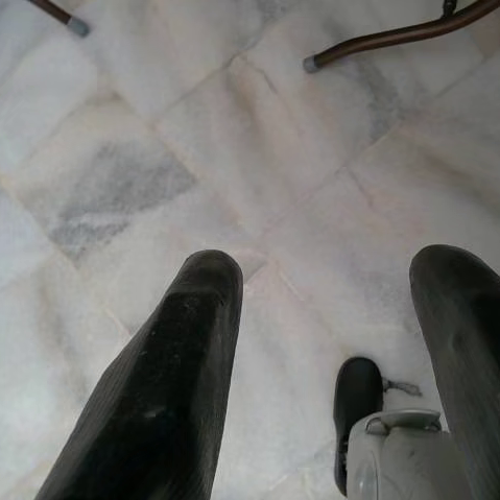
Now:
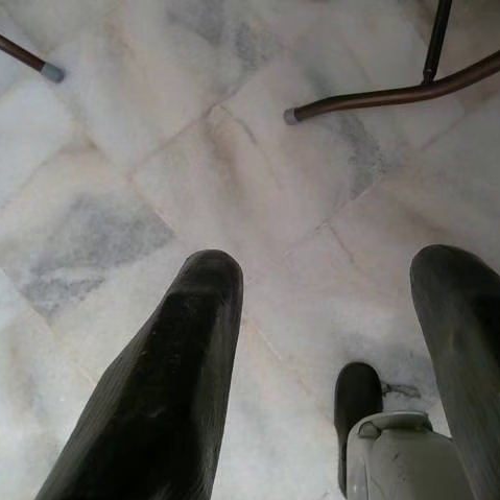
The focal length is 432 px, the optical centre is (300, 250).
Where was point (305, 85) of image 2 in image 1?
[323, 34]
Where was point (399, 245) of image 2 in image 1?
[417, 188]
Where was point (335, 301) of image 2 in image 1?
[354, 242]
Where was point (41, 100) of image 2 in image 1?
[67, 54]
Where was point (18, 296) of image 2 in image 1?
[46, 241]
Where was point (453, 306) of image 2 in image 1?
on the gripper
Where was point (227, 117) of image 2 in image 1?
[247, 67]
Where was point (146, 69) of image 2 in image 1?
[168, 22]
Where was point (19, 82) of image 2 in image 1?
[46, 37]
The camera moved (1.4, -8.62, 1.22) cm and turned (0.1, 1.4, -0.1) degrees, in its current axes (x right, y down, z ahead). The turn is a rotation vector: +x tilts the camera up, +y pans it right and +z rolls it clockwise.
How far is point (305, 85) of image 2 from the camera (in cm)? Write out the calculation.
Same point in image 1: (323, 34)
Lens distortion: small
With the camera's turn undone = (323, 34) rotated by (-0.1, -1.4, 0.1) degrees = (313, 35)
Shift in y = 35 - 85 = -50 px
Pixels from centre = 35 - 250 = -215 px
Depth = (focal length × move down - pixels from centre × move ahead) / shift = (432 × (-8.62) - (-215) × 1.22) / (-50) = (-3723.84 - (-262.3)) / (-50) = -3461.54 / (-50) = 69.2 cm
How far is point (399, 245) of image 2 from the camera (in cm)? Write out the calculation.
Same point in image 1: (417, 188)
Lens distortion: small
With the camera's turn undone = (417, 188) rotated by (-0.1, -1.4, 0.1) degrees = (406, 189)
Shift in y = 189 - 245 = -56 px
Pixels from centre = 189 - 250 = -61 px
Depth = (focal length × move down - pixels from centre × move ahead) / shift = (432 × (-8.62) - (-61) × 1.22) / (-56) = (-3723.84 - (-74.42)) / (-56) = -3649.42 / (-56) = 65.2 cm
